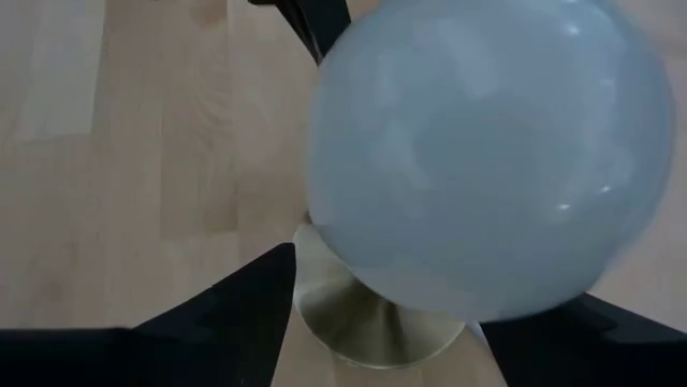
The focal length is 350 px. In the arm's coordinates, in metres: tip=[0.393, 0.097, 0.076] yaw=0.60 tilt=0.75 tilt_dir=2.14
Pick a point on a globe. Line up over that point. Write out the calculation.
Globe: pixel (484, 151)
Spot straight below the gripper: (378, 254)
Error right in the image ~ 0.011 m
Error up in the image ~ 0.005 m
Image right, in the arm's axes = (cos(yaw), sin(yaw)) = (cos(0.60), sin(0.60)) = (0.825, 0.565)
Image up, in the arm's axes = (-sin(yaw), cos(yaw)) = (-0.565, 0.825)
Move = error right * image right + error up * image up = 0.011 * (0.825, 0.565) + 0.005 * (-0.565, 0.825) = (0.006, 0.010) m
Goal = tip + move = (0.393, 0.097) + (0.006, 0.010) = (0.399, 0.107) m
Distance to move = sqrt(0.006**2 + 0.010**2) = 0.012 m
Lined up to begin with (within 0.02 m)? 0.012 < 0.02, so yes
